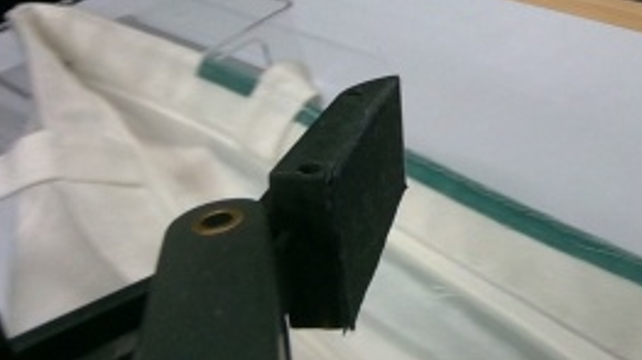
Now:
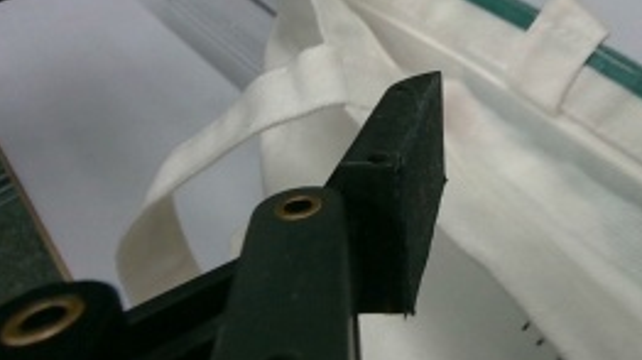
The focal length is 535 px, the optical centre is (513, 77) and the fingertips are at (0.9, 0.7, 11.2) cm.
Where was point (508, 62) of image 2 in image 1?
[237, 126]
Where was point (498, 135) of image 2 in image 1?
[239, 190]
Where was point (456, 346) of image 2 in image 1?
out of view
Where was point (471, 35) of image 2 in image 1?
[208, 107]
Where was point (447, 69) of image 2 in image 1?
[193, 139]
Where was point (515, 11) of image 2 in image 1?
[240, 82]
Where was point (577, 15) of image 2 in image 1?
[289, 81]
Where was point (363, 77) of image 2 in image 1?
[85, 155]
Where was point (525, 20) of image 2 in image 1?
[247, 90]
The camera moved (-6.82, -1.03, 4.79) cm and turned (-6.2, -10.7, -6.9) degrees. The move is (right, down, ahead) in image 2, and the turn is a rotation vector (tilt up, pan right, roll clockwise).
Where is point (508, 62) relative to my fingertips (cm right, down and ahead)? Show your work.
In image 1: (237, 126)
Lens distortion: small
Corrected for the turn = (237, 126) rotated by (6.2, 10.7, 6.9) degrees = (354, 41)
Shift in x = 354 - 508 = -154 px
Pixels from centre = 354 - 513 = -159 px
Depth = (focal length * move right - pixels from centre * move ahead) / shift = (535 * (-6.82) - (-159) * 4.79) / (-154) = (-3648.7 - (-761.61)) / (-154) = -2887.09 / (-154) = 18.7 cm
Right of the camera = (x - centre x) * depth / focal length = (508 - 513) * 18.7 / 535 = -0.2 cm
Down from the camera = (y - centre y) * depth / focal length = (62 - 77) * 18.7 / 535 = -0.5 cm
From the fingertips = (right, down, depth) - fingertips = (-0.2, -0.5, 18.7) - (0.9, 0.7, 11.2) = (-1.1, -1.2, 7.5) cm
Would closing now pinch that exact spot? no
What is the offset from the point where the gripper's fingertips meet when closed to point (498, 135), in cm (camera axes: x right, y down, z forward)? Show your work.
In image 1: (239, 190)
Lens distortion: small
Corrected for the turn = (239, 190) rotated by (6.2, 10.7, 6.9) degrees = (351, 100)
Shift in x = 351 - 498 = -147 px
Pixels from centre = 351 - 513 = -162 px
Depth = (focal length * move right - pixels from centre * move ahead) / shift = (535 * (-6.82) - (-162) * 4.79) / (-147) = (-3648.7 - (-775.98)) / (-147) = -2872.72 / (-147) = 19.5 cm
Right of the camera = (x - centre x) * depth / focal length = (498 - 513) * 19.5 / 535 = -0.5 cm
Down from the camera = (y - centre y) * depth / focal length = (135 - 77) * 19.5 / 535 = 2.1 cm
From the fingertips = (right, down, depth) - fingertips = (-0.5, 2.1, 19.5) - (0.9, 0.7, 11.2) = (-1.4, 1.4, 8.3) cm
Would closing now pinch that exact spot? no
